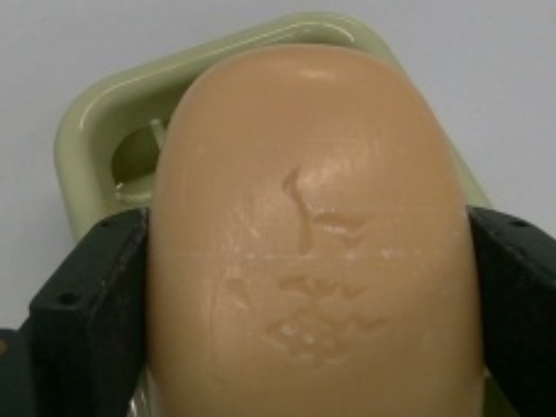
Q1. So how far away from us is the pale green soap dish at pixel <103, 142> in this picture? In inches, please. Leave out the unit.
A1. 5.0

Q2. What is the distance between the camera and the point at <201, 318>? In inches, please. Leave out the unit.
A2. 2.9

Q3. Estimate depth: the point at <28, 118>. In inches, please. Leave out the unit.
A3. 6.2

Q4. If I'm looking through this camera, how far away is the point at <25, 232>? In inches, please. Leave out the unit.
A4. 5.6

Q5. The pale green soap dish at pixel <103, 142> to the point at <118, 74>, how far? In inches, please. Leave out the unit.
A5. 0.7

